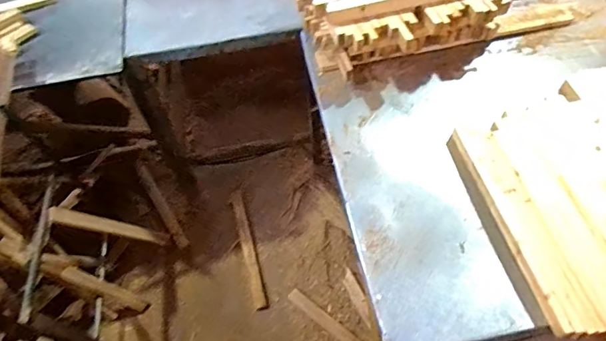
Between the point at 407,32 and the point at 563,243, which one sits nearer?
the point at 563,243

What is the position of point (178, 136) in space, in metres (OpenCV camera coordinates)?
(-0.569, -0.157, 1.946)

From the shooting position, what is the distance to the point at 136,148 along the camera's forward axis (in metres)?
1.569

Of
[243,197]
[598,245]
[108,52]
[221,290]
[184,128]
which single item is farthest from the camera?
[184,128]

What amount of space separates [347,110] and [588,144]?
55.0 centimetres

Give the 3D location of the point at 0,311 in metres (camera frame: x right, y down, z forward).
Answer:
(-0.900, 0.420, 1.266)

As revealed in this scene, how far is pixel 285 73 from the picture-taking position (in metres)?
2.026

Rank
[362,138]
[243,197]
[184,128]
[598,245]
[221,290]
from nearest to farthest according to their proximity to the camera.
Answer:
[598,245]
[362,138]
[221,290]
[243,197]
[184,128]

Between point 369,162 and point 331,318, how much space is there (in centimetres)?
69.7

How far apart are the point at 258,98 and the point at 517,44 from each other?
115.1 cm

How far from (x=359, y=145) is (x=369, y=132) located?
0.198 ft

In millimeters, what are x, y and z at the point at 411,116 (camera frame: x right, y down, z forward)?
(274, -137, 1070)

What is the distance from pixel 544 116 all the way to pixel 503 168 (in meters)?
0.209

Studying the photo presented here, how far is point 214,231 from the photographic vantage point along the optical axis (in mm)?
1568

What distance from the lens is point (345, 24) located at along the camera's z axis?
1.075m

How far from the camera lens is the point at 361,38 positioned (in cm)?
103.6

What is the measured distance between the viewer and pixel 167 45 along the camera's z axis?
1.272 metres

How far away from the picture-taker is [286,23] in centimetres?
129.1

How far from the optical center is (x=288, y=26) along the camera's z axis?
1.294 meters

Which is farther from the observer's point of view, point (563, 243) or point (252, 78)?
point (252, 78)

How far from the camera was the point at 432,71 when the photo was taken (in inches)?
45.71

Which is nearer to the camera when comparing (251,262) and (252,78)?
(251,262)

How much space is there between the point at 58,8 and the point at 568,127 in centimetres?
148.3
